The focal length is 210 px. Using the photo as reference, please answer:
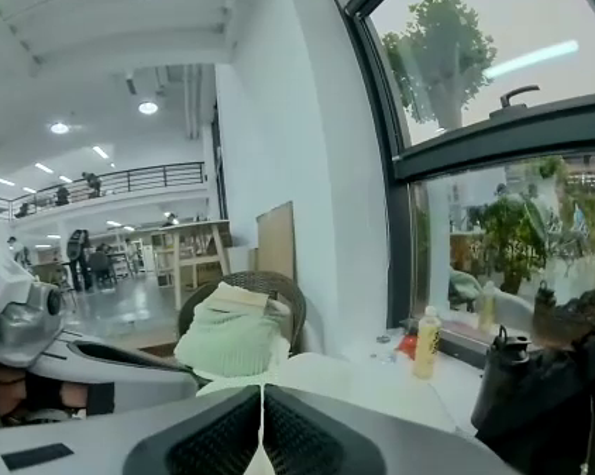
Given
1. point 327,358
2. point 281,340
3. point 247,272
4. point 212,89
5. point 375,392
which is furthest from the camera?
point 212,89

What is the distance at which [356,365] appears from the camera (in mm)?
443

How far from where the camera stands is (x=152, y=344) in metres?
1.134

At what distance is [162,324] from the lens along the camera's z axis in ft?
4.710

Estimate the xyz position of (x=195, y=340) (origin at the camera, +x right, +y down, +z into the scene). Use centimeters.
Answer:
(-34.3, 34.3, 60.6)

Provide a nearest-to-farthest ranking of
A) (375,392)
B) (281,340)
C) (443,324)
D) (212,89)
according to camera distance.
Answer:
(375,392) → (281,340) → (443,324) → (212,89)

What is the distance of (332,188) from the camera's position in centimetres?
72.6

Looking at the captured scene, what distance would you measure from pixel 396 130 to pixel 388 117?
6.1 cm

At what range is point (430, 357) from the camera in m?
0.506

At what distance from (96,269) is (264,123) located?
4.575 meters

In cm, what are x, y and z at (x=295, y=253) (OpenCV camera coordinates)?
(-0.9, 7.6, 105.0)

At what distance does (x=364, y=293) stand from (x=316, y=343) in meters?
0.325

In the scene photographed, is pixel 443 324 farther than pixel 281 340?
Yes

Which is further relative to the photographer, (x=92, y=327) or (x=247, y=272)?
(x=92, y=327)

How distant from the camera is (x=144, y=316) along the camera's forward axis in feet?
5.194

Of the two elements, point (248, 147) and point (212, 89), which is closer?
point (248, 147)

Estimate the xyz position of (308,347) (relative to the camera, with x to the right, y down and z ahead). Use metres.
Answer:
(0.065, 0.535, 0.957)

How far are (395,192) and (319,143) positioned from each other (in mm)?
347

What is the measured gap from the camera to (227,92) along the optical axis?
221.6 centimetres

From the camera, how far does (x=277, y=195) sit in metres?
1.211

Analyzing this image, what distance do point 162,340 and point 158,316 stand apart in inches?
20.64

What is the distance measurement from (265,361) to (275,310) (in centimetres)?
32.7

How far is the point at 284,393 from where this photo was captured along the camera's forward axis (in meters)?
0.085
